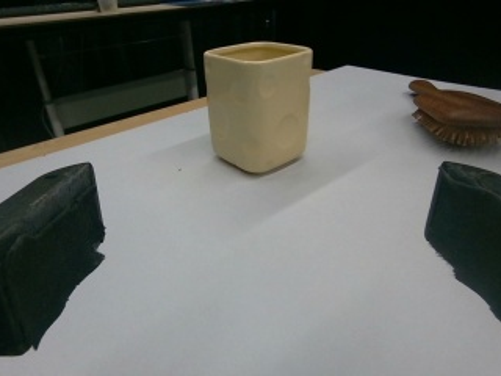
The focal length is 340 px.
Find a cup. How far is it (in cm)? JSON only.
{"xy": [255, 71], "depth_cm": 27.9}
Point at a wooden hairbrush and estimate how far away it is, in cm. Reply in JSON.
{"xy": [465, 119], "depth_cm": 33.5}
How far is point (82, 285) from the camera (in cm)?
22.5
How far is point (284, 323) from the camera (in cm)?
19.6
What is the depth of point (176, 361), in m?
0.178
